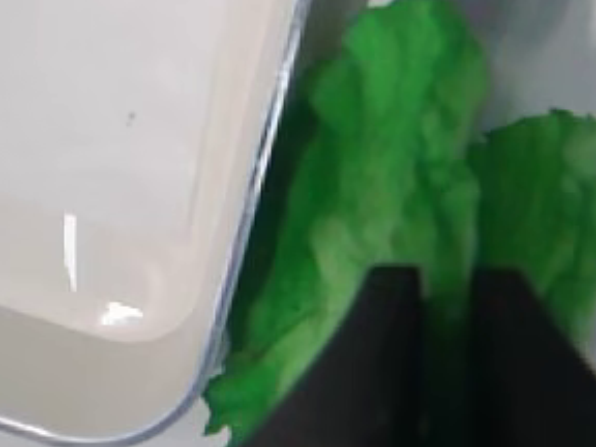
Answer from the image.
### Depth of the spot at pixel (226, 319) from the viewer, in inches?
8.1in

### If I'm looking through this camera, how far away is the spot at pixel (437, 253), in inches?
4.8in

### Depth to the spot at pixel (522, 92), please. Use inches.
7.6in

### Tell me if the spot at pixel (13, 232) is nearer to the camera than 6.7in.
No

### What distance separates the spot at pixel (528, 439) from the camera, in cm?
8.1cm

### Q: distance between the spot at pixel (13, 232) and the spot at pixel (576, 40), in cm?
12.8cm

